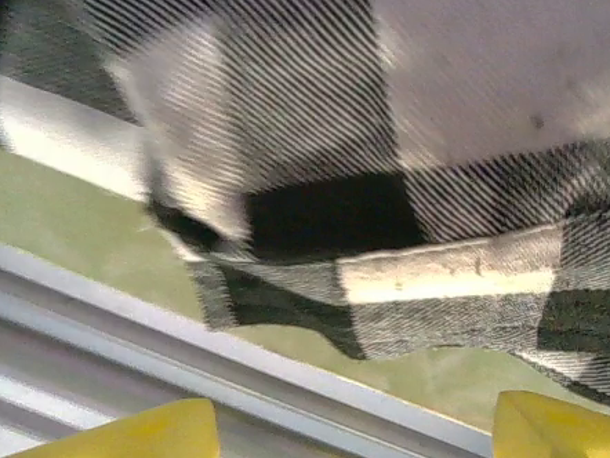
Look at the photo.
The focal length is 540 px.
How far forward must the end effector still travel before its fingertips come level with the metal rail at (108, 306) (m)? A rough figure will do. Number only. 0.06
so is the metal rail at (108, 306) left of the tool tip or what Yes
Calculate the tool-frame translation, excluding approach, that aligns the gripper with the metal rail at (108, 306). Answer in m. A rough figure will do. left 0.07, down 0.02
